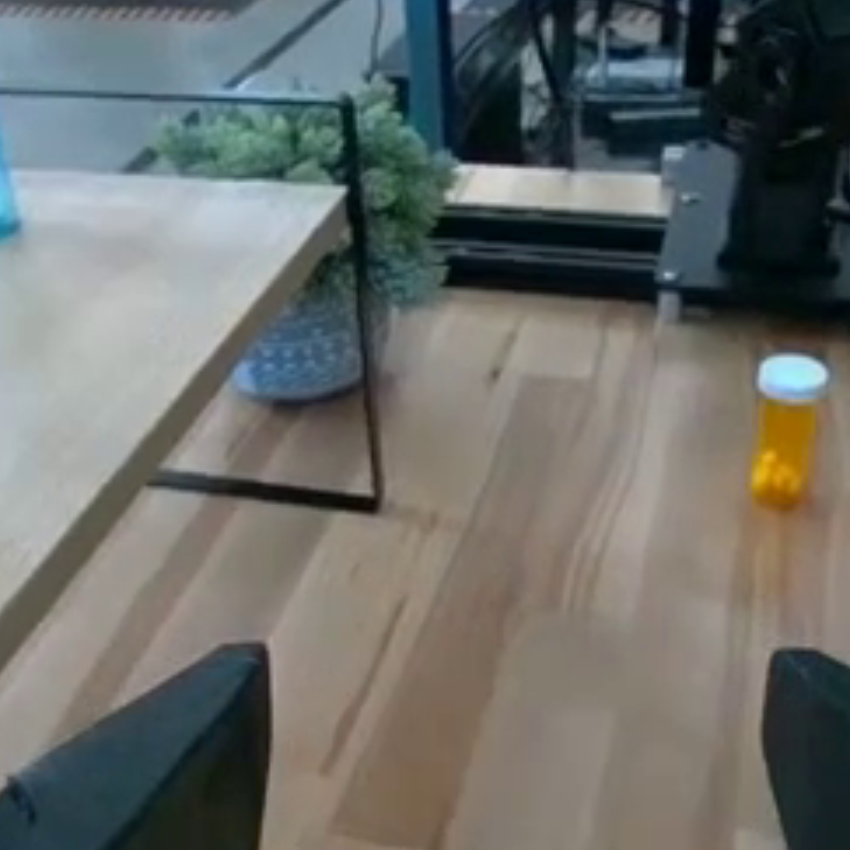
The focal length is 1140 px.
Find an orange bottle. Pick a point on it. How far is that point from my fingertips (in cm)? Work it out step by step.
Where the fingertips would meet: pixel (542, 704), depth ≈ 11.0 cm
Orange bottle: pixel (792, 376), depth ≈ 45.5 cm
Forward = object depth − fingertip depth = 45.5 − 11.0 = 34.5 cm
Right of the fingertips ≈ 13.2 cm
Down from the fingertips ≈ -7.1 cm
Straight-line distance = √(forward² + right² + down²) = √(34.5² + 13.2² + (-7.1)²) = 37.6 cm
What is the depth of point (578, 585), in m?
0.451
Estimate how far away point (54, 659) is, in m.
0.433
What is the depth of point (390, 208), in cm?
51.5
